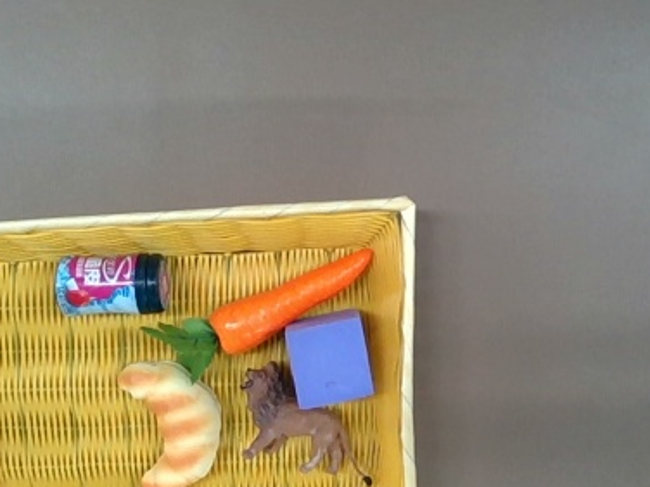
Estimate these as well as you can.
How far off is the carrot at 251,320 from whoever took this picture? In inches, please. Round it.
21
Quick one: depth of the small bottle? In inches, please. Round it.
20
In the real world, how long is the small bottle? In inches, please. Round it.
3
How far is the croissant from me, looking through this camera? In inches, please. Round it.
21
